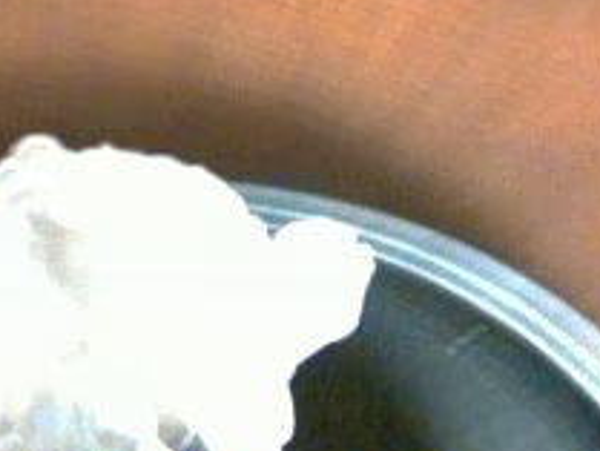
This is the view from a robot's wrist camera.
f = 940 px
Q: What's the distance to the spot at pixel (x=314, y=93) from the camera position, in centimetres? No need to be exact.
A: 23 cm
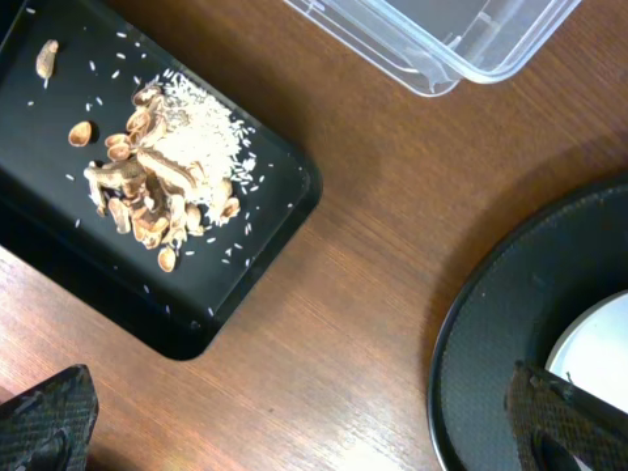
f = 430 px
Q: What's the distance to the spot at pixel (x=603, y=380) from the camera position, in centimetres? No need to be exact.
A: 36 cm
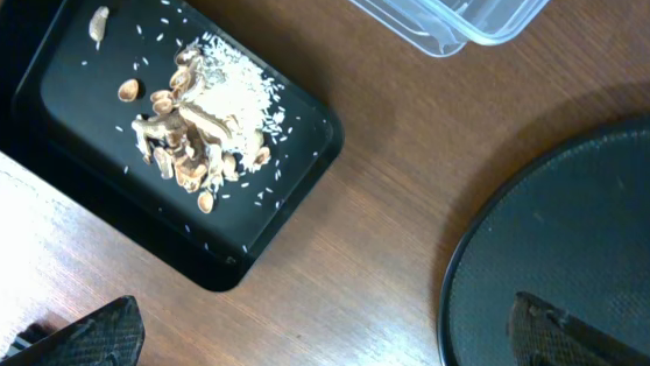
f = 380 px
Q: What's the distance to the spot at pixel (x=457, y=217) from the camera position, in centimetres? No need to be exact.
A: 35 cm
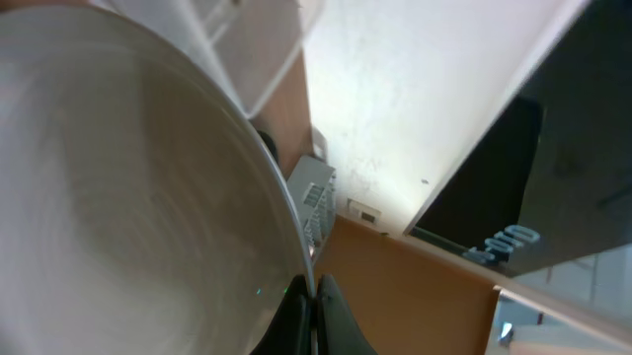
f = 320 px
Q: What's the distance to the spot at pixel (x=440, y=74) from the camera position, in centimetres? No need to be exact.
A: 55 cm
